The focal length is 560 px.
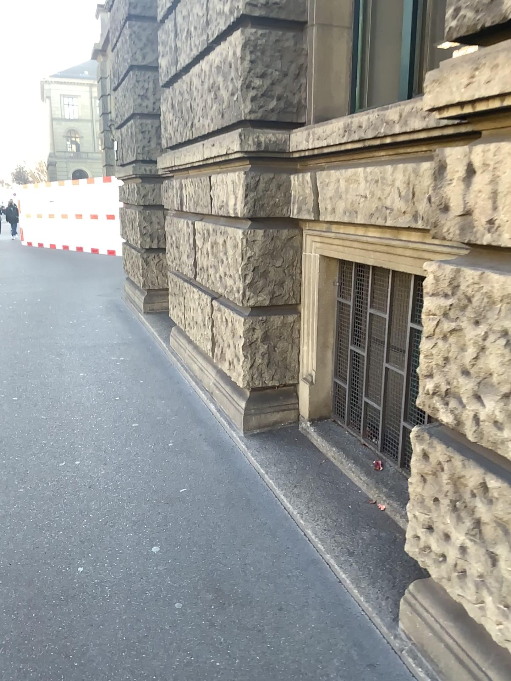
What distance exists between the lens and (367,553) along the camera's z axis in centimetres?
231

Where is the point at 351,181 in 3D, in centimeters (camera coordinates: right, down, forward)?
(45, -71, 262)

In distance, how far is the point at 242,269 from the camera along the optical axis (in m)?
3.34

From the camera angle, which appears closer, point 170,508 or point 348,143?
point 348,143

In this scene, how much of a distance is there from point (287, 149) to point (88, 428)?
7.16 feet

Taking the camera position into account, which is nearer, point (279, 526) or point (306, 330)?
point (279, 526)

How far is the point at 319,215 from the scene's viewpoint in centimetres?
299

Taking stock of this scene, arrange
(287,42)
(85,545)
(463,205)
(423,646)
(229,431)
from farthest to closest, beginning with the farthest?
(229,431), (287,42), (85,545), (423,646), (463,205)

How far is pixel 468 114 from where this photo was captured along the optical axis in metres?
1.47

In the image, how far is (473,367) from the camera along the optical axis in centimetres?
147

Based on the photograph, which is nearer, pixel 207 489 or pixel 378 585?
pixel 378 585

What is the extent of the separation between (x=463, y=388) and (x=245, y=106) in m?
2.24

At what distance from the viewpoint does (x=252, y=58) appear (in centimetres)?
306

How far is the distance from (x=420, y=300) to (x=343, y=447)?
46.8 inches

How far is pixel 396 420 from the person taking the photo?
8.91ft

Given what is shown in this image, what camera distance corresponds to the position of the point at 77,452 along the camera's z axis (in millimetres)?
3393

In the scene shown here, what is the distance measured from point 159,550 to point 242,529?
38 centimetres

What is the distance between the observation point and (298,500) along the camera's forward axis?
2.75 m

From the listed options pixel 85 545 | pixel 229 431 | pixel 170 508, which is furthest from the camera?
pixel 229 431

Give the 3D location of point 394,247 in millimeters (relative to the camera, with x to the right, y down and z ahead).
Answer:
(581, -357, 2350)

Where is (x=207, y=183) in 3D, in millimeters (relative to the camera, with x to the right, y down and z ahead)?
(-311, -993, 3746)

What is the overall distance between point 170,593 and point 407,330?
1.49 m

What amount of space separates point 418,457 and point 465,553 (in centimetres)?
31
